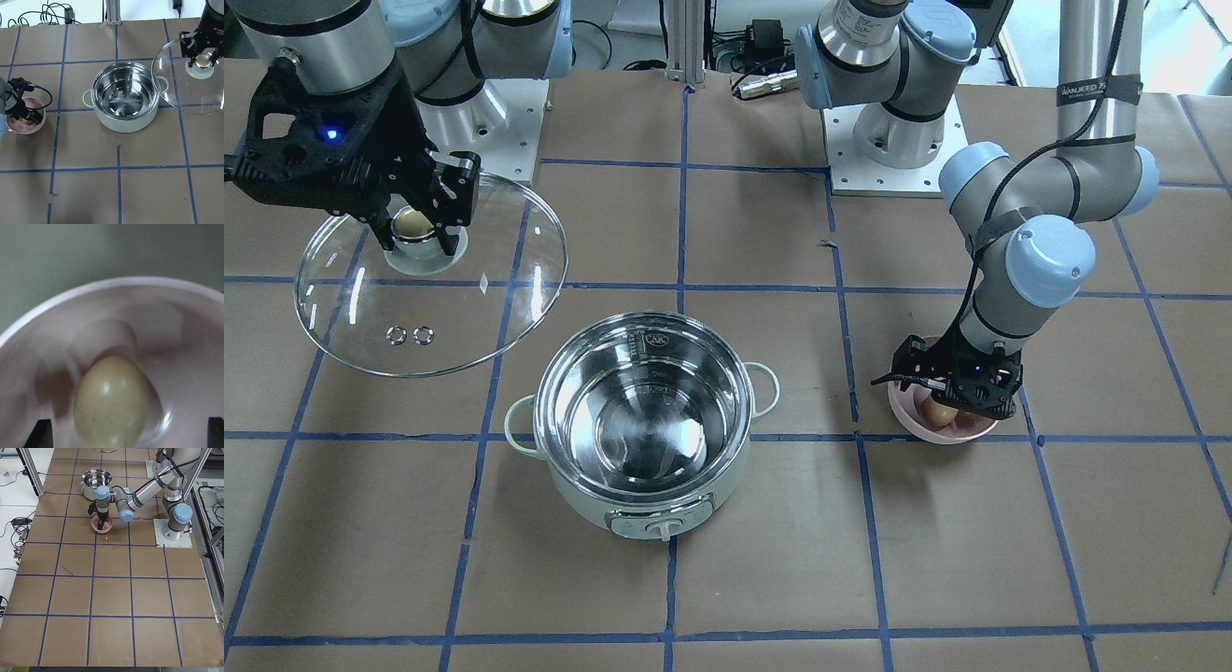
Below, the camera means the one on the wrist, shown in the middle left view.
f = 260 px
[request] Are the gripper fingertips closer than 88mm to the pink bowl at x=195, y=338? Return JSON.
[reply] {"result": true}
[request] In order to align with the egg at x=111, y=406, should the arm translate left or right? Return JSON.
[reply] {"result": "left"}
